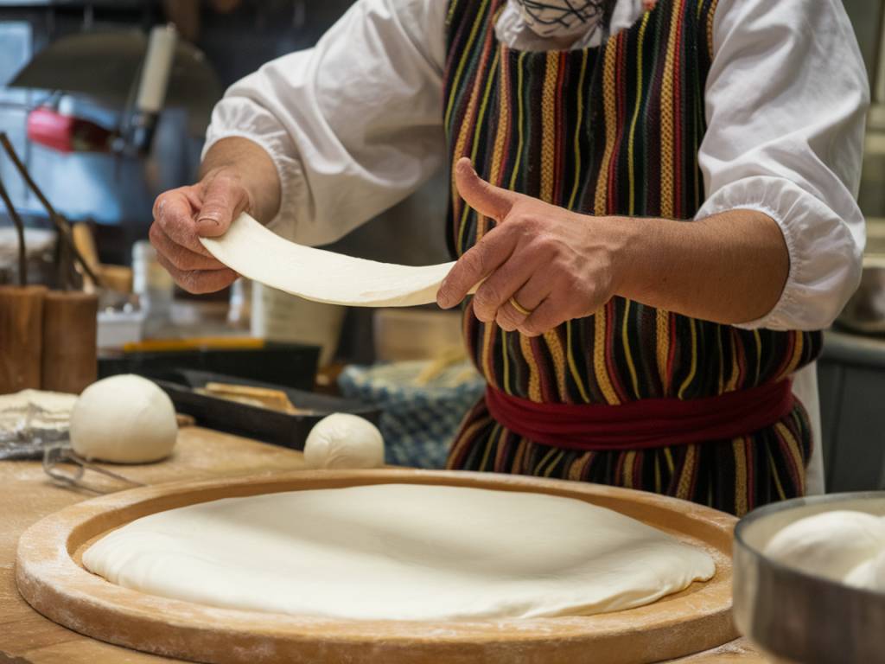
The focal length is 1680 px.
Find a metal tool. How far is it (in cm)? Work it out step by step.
Position in the image: (76, 469)
Endpoints: (43, 458), (144, 485)
Apparent span = sqrt((144 - 43)**2 + (485 - 458)**2) = 105 px
Real span ~ 10.1 cm
Depth = focal length * real span / apparent span = 1680 * 10.1 / 105 = 161.6 cm
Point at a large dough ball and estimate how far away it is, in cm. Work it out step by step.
Position in the image: (123, 420)
Endpoints: (71, 420), (176, 422)
Apparent span = sqrt((176 - 71)**2 + (422 - 420)**2) = 105 px
Real span ~ 10.5 cm
Depth = focal length * real span / apparent span = 1680 * 10.5 / 105 = 168.0 cm
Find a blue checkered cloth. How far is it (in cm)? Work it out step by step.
Position in the image: (416, 407)
Endpoints: (338, 382), (460, 421)
Apparent span = sqrt((460 - 338)**2 + (421 - 382)**2) = 128 px
Real span ~ 18.5 cm
Depth = focal length * real span / apparent span = 1680 * 18.5 / 128 = 242.8 cm
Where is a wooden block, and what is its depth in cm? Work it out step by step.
Position in the image: (69, 341)
Endpoints: (66, 392), (72, 291)
Apparent span = sqrt((72 - 66)**2 + (392 - 291)**2) = 101 px
Real span ~ 11.4 cm
Depth = focal length * real span / apparent span = 1680 * 11.4 / 101 = 189.6 cm
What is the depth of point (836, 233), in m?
1.41
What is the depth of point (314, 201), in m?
1.76
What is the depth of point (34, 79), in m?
2.85
